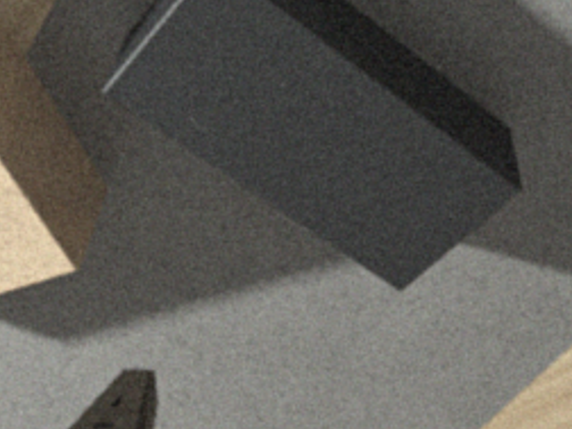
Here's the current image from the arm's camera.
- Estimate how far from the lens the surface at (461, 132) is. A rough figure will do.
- It's 12 inches away.
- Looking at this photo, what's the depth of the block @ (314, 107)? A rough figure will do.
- Estimated at 12 inches.
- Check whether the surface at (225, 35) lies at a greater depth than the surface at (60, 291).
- No
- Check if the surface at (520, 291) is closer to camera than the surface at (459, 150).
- No
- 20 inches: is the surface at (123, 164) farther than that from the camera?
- No
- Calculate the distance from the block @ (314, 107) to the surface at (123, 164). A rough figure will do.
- It comes to 4 inches.
